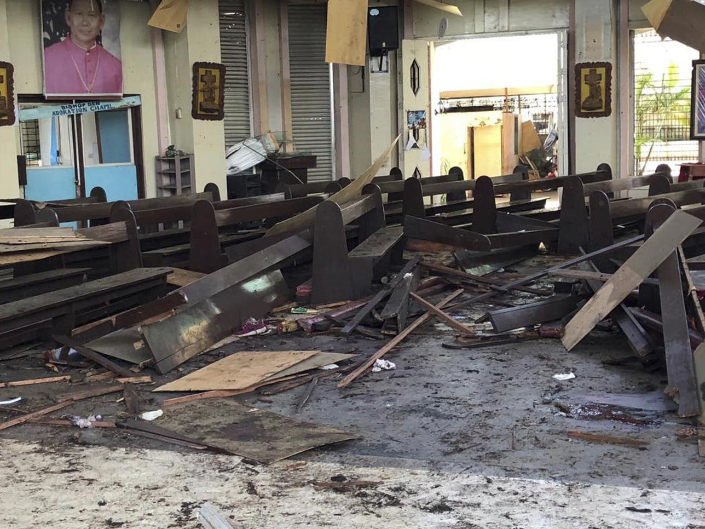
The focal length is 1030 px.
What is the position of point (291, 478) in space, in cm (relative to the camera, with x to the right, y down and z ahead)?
(-28, 98, 470)

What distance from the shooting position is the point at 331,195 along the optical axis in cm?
1099

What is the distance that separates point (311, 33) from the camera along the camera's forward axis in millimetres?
18015

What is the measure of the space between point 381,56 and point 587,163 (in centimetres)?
404

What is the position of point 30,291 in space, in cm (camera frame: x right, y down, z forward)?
(-259, 22, 815)

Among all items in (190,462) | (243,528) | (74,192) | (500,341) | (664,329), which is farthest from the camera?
(74,192)

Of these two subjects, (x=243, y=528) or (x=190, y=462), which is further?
(x=190, y=462)

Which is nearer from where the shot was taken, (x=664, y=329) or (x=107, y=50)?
(x=664, y=329)

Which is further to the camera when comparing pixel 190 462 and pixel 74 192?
pixel 74 192

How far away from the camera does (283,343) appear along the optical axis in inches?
305

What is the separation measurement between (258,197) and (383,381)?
5224mm

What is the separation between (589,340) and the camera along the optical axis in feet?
24.7

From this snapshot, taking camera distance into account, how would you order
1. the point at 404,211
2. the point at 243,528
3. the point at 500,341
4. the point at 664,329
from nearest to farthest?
the point at 243,528 < the point at 664,329 < the point at 500,341 < the point at 404,211

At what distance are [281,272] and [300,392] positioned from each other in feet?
10.1

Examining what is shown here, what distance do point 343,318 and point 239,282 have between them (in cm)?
91

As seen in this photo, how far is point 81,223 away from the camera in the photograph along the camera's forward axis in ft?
41.5

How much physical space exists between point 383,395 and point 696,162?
41.1ft

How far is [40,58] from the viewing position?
14.7 metres

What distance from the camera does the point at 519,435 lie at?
211 inches

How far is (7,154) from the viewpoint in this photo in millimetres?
13758

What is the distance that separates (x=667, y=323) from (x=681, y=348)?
26 cm

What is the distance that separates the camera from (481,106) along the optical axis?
2162cm

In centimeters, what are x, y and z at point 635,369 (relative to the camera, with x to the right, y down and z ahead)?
(179, 67, 669)
